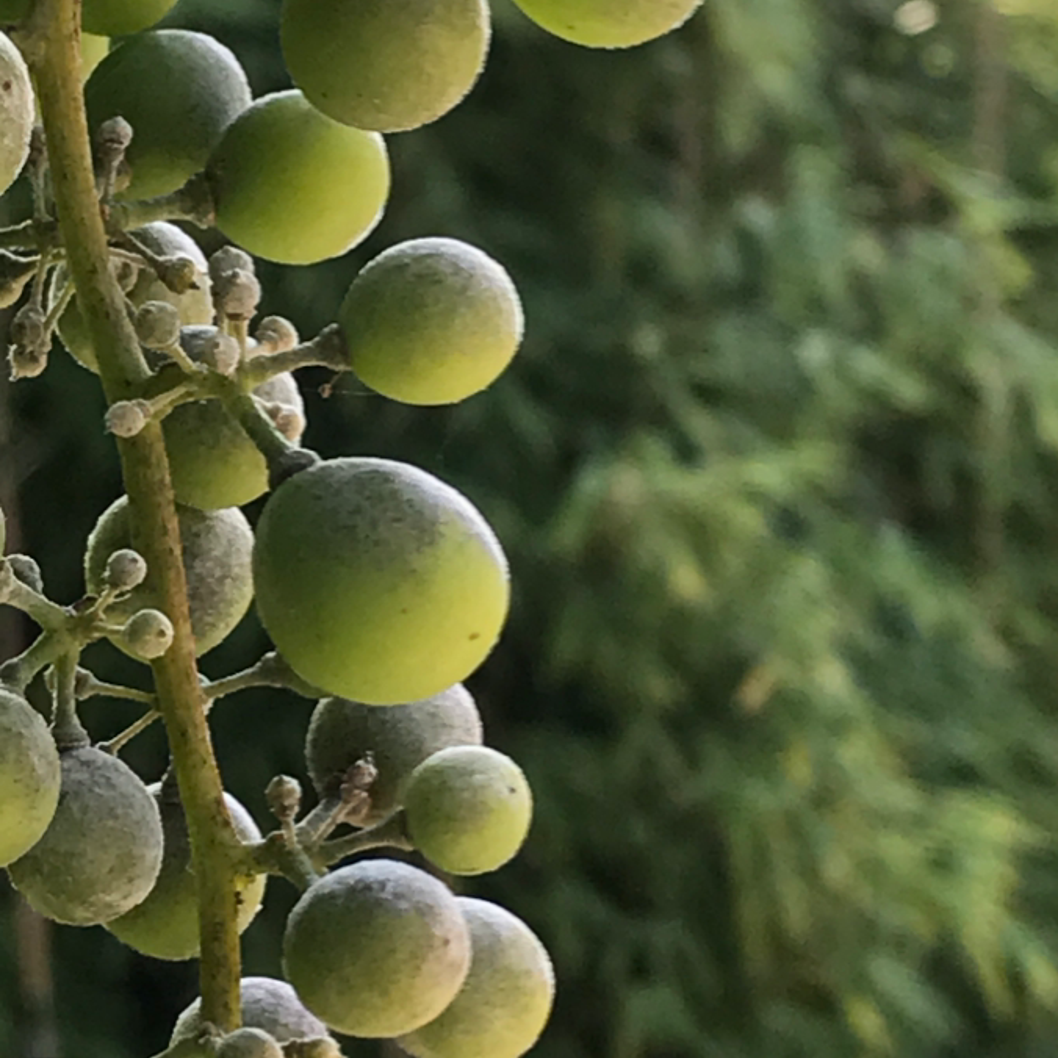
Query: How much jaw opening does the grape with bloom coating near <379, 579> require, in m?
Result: Close to 0.014 metres.
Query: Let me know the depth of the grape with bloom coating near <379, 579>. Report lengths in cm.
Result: It's about 13.9 centimetres away.
